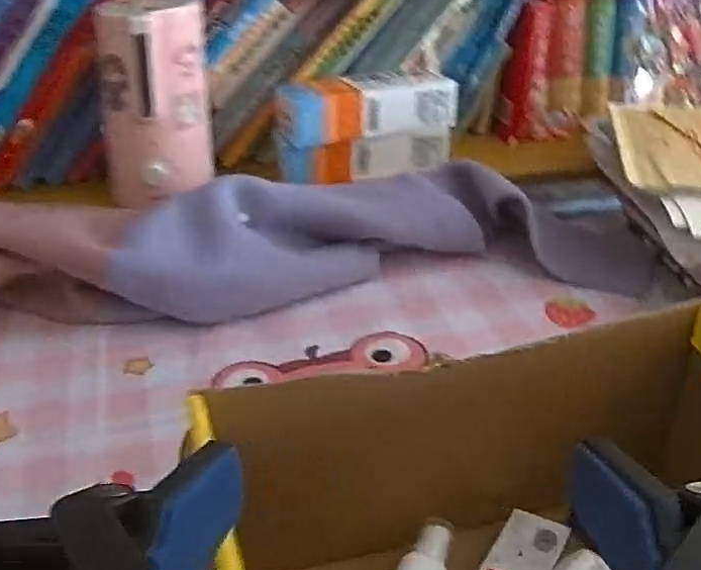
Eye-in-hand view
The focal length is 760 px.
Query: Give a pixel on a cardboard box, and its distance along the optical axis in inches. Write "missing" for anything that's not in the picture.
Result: (436, 443), 12.8 inches
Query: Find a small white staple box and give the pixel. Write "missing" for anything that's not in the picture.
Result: (520, 558)
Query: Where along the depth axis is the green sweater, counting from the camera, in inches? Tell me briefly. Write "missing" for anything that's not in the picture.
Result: missing
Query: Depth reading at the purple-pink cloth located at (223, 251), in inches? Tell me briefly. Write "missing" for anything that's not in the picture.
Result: The depth of the purple-pink cloth located at (223, 251) is 20.2 inches.
